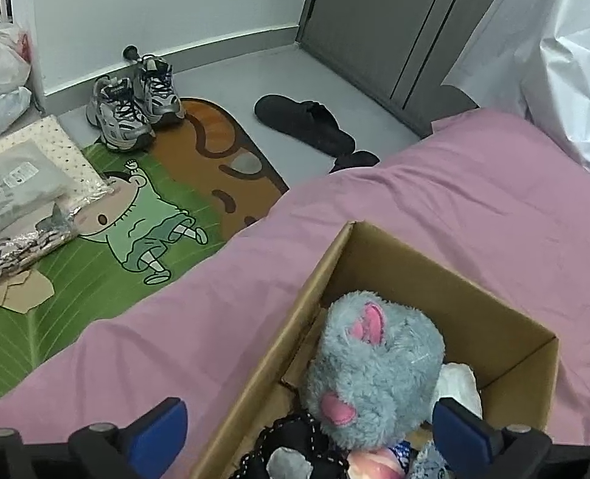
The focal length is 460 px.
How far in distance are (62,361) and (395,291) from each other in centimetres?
22.8

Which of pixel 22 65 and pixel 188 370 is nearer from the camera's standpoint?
pixel 188 370

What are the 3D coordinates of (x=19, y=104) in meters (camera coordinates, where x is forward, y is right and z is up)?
(0.969, -0.697, 0.364)

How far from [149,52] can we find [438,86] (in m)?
0.83

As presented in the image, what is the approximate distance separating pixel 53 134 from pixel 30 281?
41.9cm

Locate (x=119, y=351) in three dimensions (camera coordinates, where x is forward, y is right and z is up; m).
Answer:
(0.275, -0.116, -0.071)

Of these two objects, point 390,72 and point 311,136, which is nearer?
point 311,136

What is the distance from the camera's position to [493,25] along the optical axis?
26.23 inches

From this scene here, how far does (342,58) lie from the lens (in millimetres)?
1437

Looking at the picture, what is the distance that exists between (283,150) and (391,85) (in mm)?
468

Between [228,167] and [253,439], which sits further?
[228,167]

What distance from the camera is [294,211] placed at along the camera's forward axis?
15.90 inches

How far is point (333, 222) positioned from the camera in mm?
384

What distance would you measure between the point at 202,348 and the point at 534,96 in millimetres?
594

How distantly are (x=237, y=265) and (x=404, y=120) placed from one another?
1.15 metres

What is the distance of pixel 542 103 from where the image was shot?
57.9 centimetres

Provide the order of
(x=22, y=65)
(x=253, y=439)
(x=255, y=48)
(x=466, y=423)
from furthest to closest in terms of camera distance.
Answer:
1. (x=255, y=48)
2. (x=22, y=65)
3. (x=253, y=439)
4. (x=466, y=423)

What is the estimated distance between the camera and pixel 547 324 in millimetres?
362

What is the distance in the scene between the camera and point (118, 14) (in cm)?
102.1

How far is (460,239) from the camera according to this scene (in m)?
0.39

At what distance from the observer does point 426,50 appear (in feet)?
3.93

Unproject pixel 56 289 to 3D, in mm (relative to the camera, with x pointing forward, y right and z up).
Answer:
(762, -447, -81)

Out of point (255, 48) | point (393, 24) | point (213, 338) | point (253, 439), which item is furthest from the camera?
point (255, 48)
